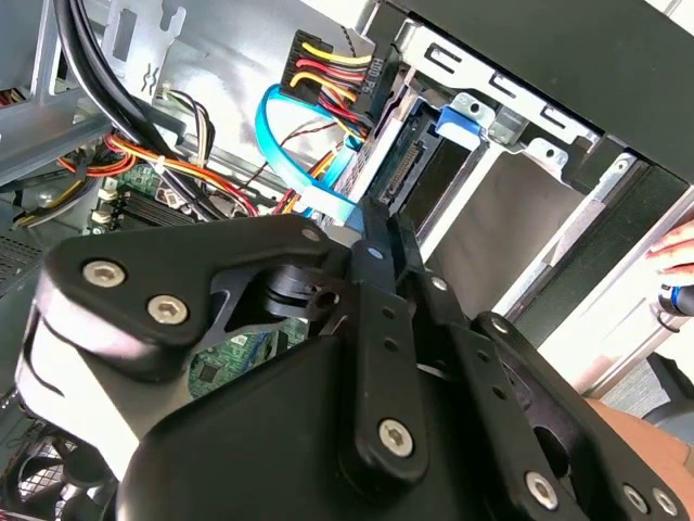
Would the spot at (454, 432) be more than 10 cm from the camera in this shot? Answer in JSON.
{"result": false}
